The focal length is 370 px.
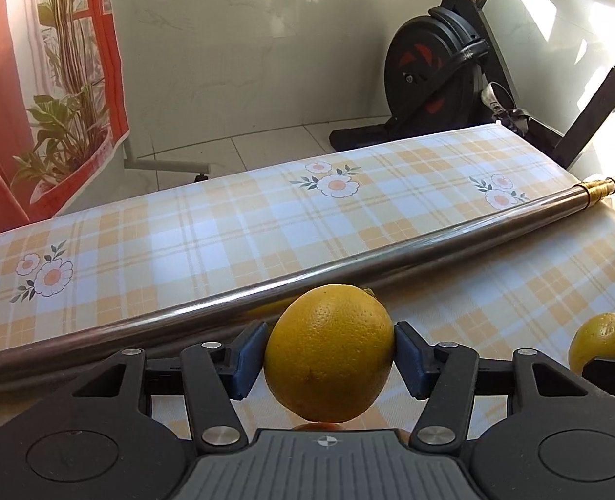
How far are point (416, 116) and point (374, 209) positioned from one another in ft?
3.243

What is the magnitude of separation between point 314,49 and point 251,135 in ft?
1.334

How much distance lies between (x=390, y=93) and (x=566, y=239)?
3.709 ft

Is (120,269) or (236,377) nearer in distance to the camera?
(236,377)

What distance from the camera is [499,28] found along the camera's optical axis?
966 mm

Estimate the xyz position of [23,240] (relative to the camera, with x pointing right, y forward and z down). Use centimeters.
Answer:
(-27.2, 27.1, -0.7)

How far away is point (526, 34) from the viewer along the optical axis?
902 mm

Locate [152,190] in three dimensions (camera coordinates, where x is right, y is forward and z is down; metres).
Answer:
(-0.488, 1.065, -0.182)

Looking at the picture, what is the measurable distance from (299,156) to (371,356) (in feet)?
3.944

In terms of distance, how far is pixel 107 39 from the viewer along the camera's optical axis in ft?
2.439

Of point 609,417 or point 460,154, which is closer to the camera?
point 609,417

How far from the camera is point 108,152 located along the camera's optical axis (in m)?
0.876

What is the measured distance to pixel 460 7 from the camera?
842 mm

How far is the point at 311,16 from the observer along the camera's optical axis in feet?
3.628

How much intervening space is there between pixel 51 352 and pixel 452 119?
1.132 meters

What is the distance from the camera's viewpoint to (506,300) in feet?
0.817

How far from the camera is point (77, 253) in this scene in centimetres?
26.4

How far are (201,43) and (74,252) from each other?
1021 millimetres

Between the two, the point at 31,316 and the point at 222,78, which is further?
the point at 222,78

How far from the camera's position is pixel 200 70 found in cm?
108.5

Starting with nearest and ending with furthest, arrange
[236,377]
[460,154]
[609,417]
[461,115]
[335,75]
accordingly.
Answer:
[609,417] < [236,377] < [460,154] < [461,115] < [335,75]

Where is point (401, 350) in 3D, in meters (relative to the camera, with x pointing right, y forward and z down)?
(0.033, 0.123, 0.036)

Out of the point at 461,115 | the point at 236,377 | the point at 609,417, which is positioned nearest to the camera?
the point at 609,417
